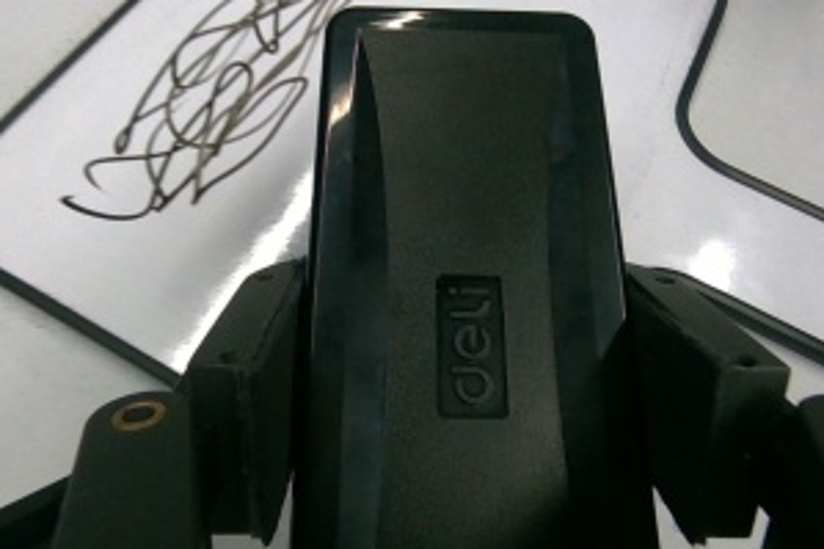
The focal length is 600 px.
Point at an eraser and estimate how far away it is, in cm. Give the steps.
Position in the image: (461, 280)
Endpoints: (312, 302), (624, 302)
Size in pixels = 624 - 312 = 312 px
True size ~ 4.2 cm
Depth = focal length * true size / size in pixels = 600 * 4.2 / 312 = 8.1 cm
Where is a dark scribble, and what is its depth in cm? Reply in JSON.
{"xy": [221, 73], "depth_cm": 17.2}
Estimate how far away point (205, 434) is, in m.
0.065
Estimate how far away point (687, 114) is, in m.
0.176
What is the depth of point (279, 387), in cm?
7.4
